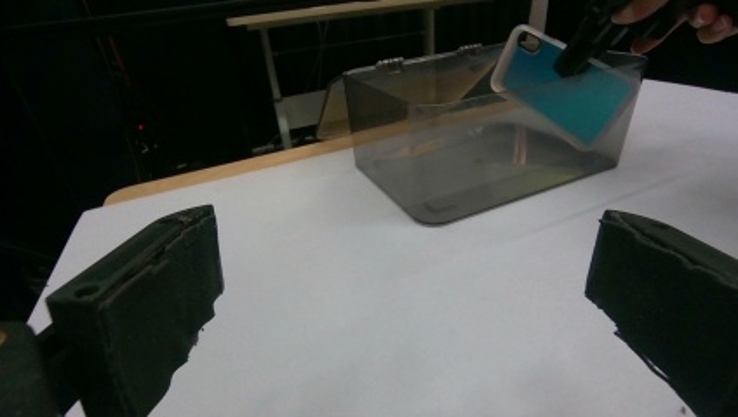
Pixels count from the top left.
In this picture, how far from the camera is the box at pixel (x=470, y=164)?
A: 28.9 cm
B: 52.6 cm
=> A
Distance of the case at pixel (x=564, y=86) from the lens?
A: 18.0 cm
B: 29.1 cm
=> B
Depth reading at the spot at pixel (x=228, y=115)?
A: 164.0 cm
B: 258.8 cm
=> A
Of the spot at pixel (x=322, y=322) and the spot at pixel (x=516, y=167), which one is farther from the camera?
A: the spot at pixel (x=322, y=322)
B: the spot at pixel (x=516, y=167)
=> B
